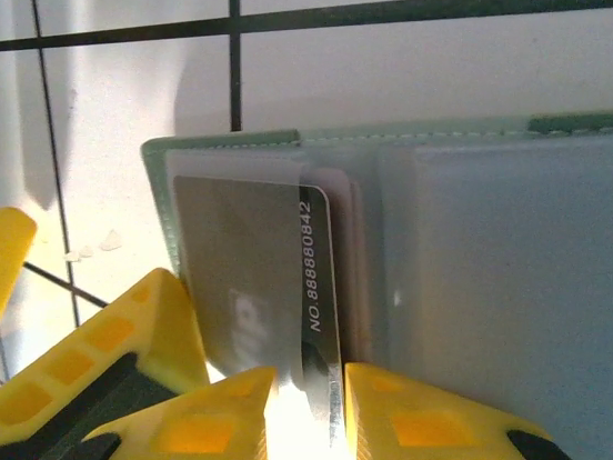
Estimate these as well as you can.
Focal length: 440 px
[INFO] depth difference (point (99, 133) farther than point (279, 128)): 1.8 inches
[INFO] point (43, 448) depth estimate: 3.3 inches
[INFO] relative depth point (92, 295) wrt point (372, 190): 3.9 inches
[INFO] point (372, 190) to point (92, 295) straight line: 5.8 inches
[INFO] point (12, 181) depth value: 7.9 inches
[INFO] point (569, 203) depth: 2.6 inches
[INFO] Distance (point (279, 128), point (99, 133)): 3.1 inches
